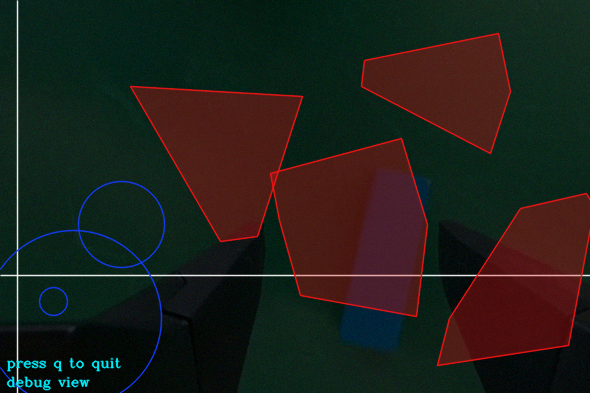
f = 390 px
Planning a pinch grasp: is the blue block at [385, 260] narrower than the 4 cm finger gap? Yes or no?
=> yes
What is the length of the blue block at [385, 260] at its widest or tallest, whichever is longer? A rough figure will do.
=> 7 cm
